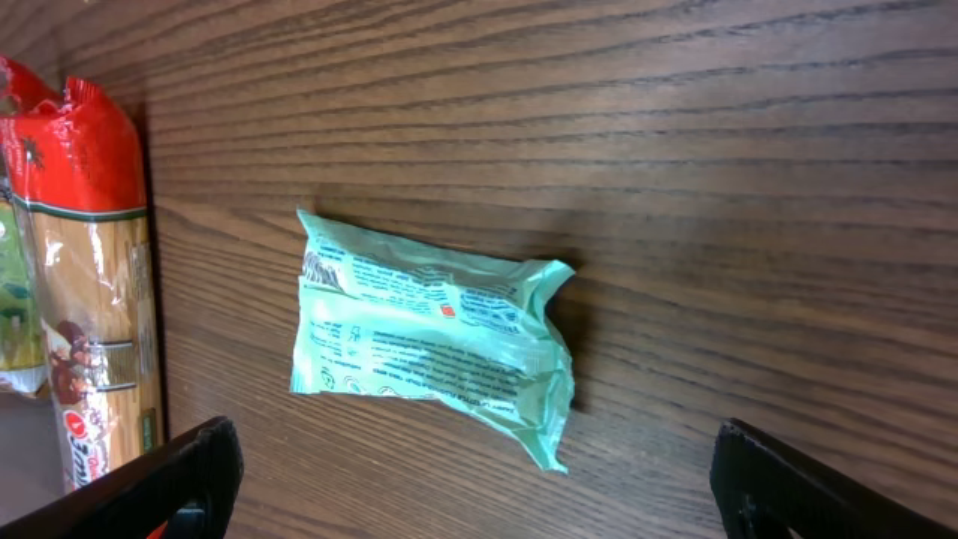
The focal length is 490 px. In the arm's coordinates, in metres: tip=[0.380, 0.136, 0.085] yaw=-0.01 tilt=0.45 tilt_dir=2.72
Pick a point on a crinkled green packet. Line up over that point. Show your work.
Crinkled green packet: at (427, 327)
Going straight down, the gripper lands at: (580, 303)
Gap right in the picture ≈ -0.053 m
Gap up in the picture ≈ -0.011 m
Picture right, in the arm's axes = (cos(yaw), sin(yaw)) = (cos(-0.01), sin(-0.01)) = (1.000, -0.010)
Picture up, in the arm's axes = (-sin(yaw), cos(yaw)) = (0.010, 1.000)
Move = gap right × picture right + gap up × picture up = -0.053 × (1.000, -0.010) + (-0.011) × (0.010, 1.000) = (-0.053, -0.010) m
Target = tip + move = (0.380, 0.136) + (-0.053, -0.010) = (0.327, 0.126) m
Distance to move = √((-0.053)² + (-0.010)²) = 0.054 m
Lined up already (within 0.02 m)? 0.054 ≥ 0.02, so no
